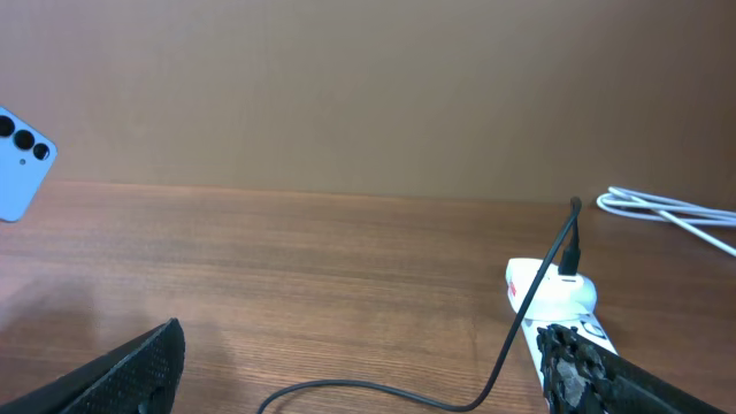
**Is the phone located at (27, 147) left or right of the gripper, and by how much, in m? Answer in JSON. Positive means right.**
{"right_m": -0.246}

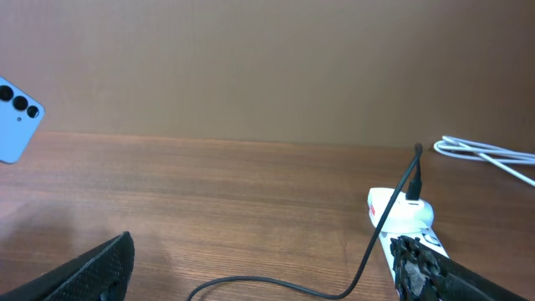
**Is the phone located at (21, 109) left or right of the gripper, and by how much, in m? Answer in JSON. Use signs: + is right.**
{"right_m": -0.246}

